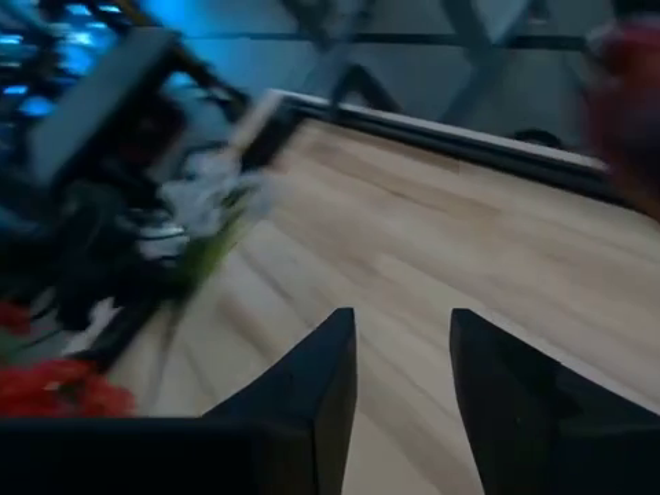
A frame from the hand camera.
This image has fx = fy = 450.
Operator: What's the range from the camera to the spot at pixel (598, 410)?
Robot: 5.7 centimeters.
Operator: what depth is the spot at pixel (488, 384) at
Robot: 7.8 centimeters.
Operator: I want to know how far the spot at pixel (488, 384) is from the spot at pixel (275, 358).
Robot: 46.1 centimeters.
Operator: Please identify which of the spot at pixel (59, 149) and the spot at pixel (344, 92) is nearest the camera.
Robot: The spot at pixel (344, 92).
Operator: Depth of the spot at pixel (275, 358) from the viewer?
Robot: 51.9 centimeters.
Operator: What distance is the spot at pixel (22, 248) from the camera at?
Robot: 44.9 centimeters.
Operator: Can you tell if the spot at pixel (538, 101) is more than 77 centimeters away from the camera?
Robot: Yes.
